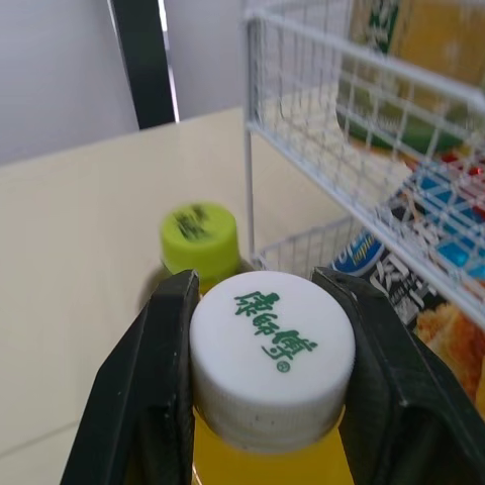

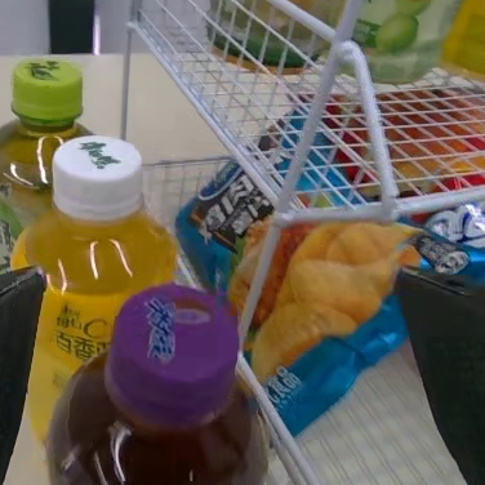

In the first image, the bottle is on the right.
